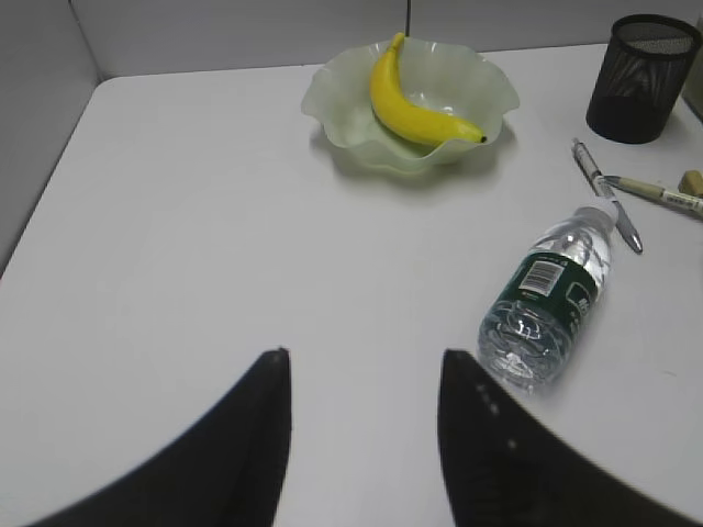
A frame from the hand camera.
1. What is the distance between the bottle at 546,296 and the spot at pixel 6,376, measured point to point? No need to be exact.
390 mm
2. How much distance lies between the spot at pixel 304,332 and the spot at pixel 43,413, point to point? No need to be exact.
188 mm
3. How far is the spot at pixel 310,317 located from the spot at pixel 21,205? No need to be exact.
309 mm
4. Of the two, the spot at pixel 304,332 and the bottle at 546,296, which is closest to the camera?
The bottle at 546,296
